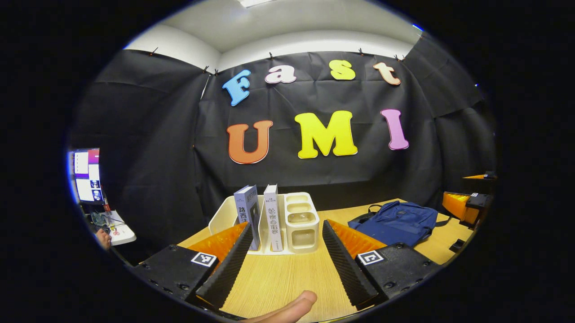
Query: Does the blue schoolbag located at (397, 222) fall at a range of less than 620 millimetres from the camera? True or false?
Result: True.
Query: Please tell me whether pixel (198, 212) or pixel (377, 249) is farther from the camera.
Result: Pixel (198, 212) lies farther out.
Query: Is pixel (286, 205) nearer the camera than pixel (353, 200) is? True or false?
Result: True.
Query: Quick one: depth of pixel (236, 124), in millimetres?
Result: Looks like 854 millimetres.
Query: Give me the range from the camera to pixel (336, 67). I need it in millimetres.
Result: Pixel (336, 67) sits about 739 millimetres away.
